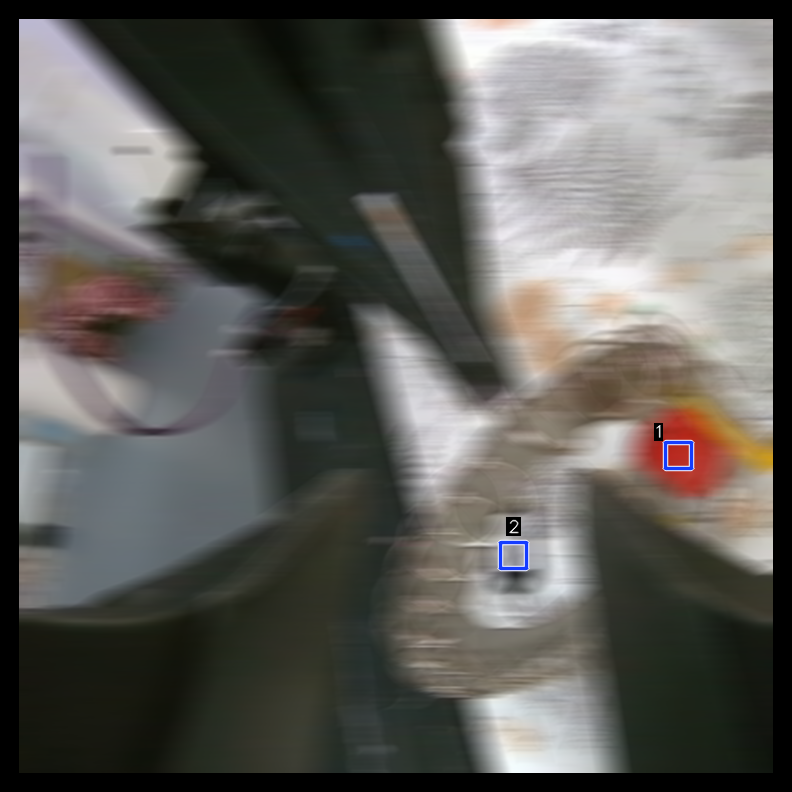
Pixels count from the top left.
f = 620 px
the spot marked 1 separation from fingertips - 3.1 inches
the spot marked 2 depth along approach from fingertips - 2.3 inches
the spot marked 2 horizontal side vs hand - right
